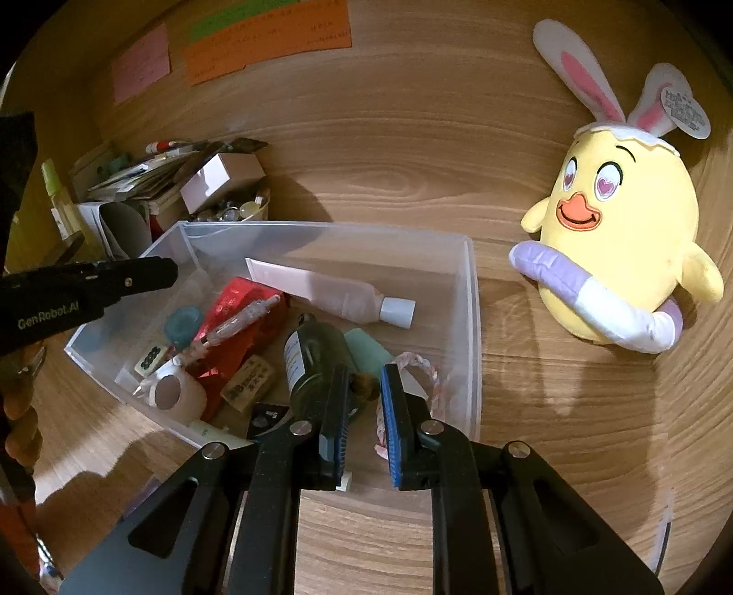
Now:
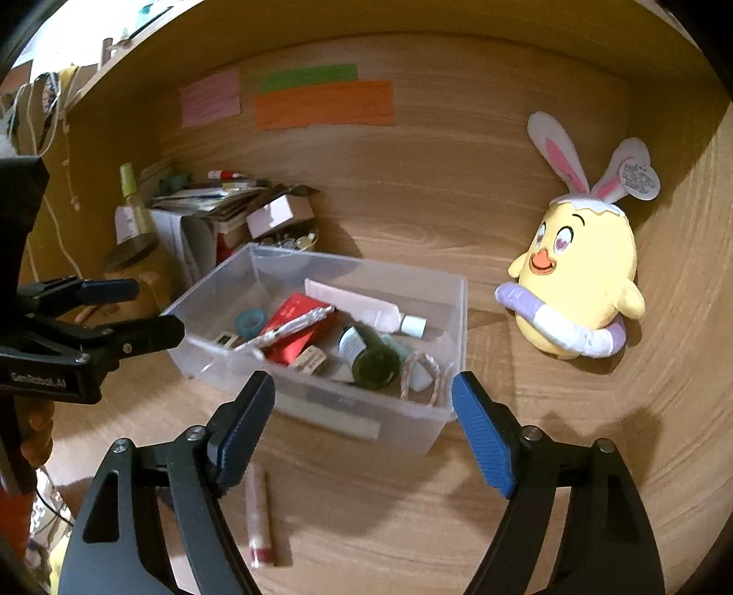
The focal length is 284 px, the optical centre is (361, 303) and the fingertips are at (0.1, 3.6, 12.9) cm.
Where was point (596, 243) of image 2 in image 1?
[651, 188]
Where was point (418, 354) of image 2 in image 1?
[405, 356]
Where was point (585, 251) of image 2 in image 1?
[638, 198]
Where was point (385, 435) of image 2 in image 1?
[360, 490]
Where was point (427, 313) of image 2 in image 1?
[417, 290]
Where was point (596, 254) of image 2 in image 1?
[652, 205]
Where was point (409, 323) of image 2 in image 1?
[391, 309]
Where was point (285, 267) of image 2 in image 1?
[227, 246]
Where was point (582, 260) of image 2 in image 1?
[635, 212]
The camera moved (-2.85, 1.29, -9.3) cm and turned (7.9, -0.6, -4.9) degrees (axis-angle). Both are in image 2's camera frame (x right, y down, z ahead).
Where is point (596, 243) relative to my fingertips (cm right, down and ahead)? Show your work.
In image 1: (651, 188)
Lens distortion: too large to triangulate
Depth by eye ≈ 18.9 cm
Right of the camera ≈ 21.6 cm
Down from the camera ≈ -5.6 cm
From the fingertips = (right, down, depth) - fingertips = (21.6, -5.6, 18.9) - (0.1, 3.6, 12.9) = (21.5, -9.2, 6.0) cm
Would the fingertips close on that exact spot? no
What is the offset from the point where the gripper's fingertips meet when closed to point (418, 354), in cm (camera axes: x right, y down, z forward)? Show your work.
In image 1: (405, 356)
Lens distortion: small
Without the rotation = (405, 356) rotated by (-7.9, 0.6, 4.9) degrees = (403, 402)
Disparity in y = 402 - 354 = 48 px
Pixels from centre = 402 - 303 = 99 px
Depth = (focal length × move down - pixels from centre × move ahead) / disparity = (284 × 1.29 - 99 × (-9.3)) / 48 = (366.36 - (-920.7)) / 48 = 1287.06 / 48 = 26.8 cm
Right of the camera = (x - centre x) × depth / focal length = (418 - 361) × 26.8 / 284 = 5.4 cm
Down from the camera = (y - centre y) × depth / focal length = (354 - 303) × 26.8 / 284 = 4.8 cm
From the fingertips = (right, down, depth) - fingertips = (5.4, 4.8, 26.8) - (0.1, 3.6, 12.9) = (5.3, 1.2, 13.9) cm
Would the fingertips close on that exact spot? no
